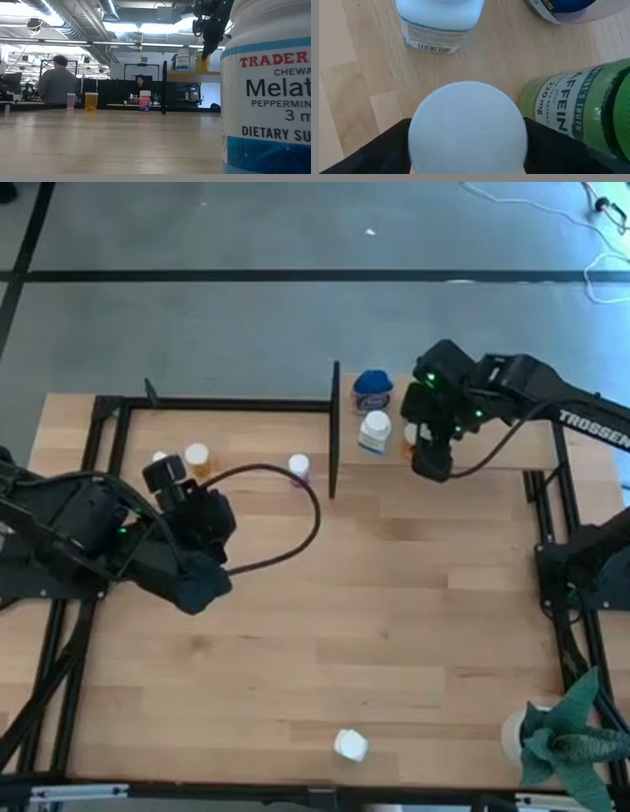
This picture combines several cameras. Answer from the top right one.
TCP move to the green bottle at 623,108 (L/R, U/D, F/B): 1.9 inches right, 0.9 inches up, 1.0 inches back
